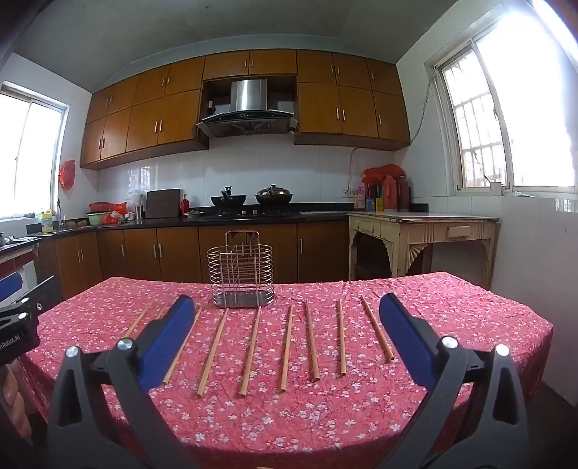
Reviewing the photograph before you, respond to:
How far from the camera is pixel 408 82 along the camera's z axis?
62.06 inches

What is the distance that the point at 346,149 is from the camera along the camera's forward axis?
213.9 centimetres

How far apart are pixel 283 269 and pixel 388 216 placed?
94.1 cm

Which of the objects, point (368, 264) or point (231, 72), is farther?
point (231, 72)

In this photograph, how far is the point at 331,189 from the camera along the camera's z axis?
2.175 meters

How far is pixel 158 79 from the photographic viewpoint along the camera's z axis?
1544 mm

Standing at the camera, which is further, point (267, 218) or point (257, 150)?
point (257, 150)

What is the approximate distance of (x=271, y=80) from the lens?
5.775 feet

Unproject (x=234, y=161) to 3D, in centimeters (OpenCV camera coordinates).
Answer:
(-53.8, -73.7, 207.9)

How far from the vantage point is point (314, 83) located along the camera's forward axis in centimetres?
167.2

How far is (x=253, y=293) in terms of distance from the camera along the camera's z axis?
1.623 feet

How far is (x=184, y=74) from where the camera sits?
5.142 feet

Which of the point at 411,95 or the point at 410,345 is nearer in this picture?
the point at 410,345

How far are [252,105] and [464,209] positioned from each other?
1924 millimetres

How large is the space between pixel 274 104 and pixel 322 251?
1.585 m

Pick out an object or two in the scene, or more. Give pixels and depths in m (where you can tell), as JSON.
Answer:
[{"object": "crinkled red floral tablecloth", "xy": [274, 419], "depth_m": 0.183}, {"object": "oval metal wire holder", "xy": [240, 276]}]

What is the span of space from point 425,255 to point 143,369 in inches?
81.89

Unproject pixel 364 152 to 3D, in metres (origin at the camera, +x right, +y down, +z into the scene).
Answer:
(0.809, -0.886, 2.154)
